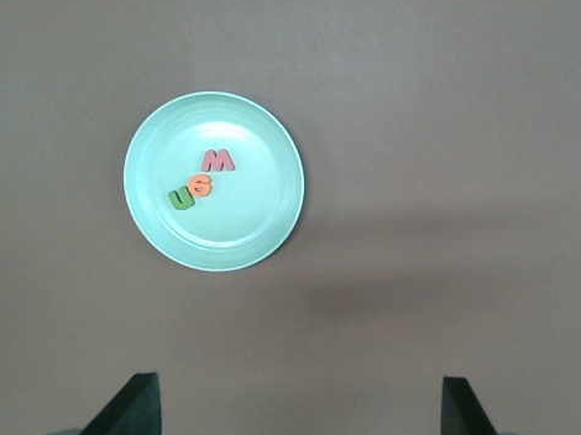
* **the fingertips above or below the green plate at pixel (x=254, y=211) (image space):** below
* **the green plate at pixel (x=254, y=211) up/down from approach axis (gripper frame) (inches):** up: 0.6
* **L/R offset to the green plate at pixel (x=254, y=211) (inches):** left: 3.2
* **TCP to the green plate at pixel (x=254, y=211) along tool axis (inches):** 15.3
